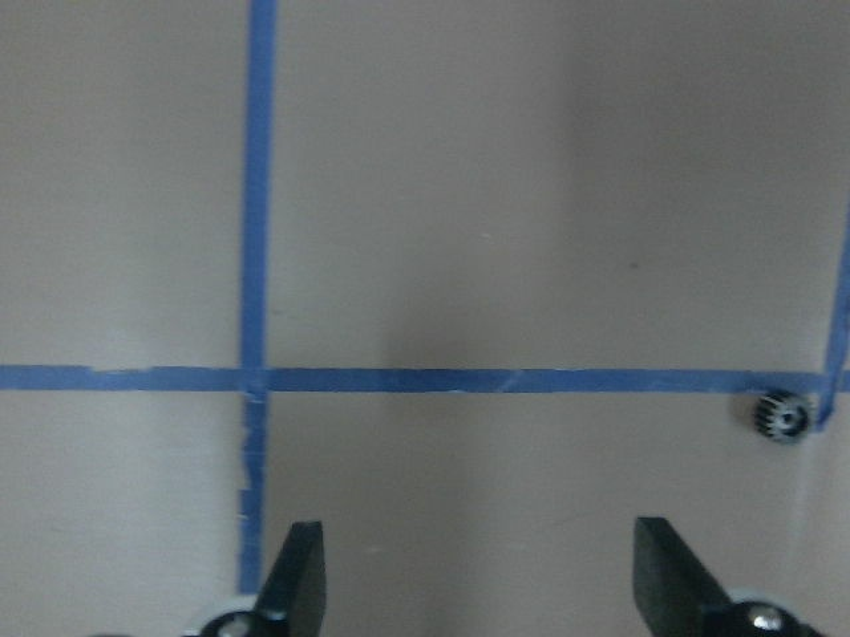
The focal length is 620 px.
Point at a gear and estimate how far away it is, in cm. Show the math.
Location: (784, 412)
Opposite edges: (783, 390), (783, 442)
Size in pixels = 442 - 390 = 52 px
Actual size ≈ 2.3 cm
Depth = focal length * actual size / size in pixels = 620 * 2.3 / 52 = 27.4 cm
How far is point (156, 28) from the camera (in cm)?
22.2
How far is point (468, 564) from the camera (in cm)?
26.7
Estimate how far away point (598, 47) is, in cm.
23.0
